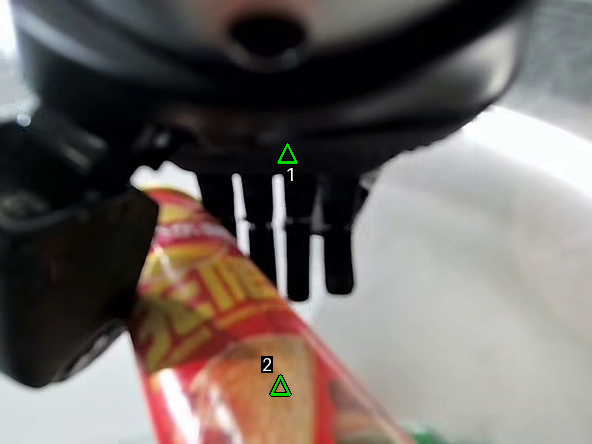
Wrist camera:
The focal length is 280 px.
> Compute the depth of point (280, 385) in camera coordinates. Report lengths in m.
0.07 m
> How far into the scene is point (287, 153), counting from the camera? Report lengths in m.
0.06 m
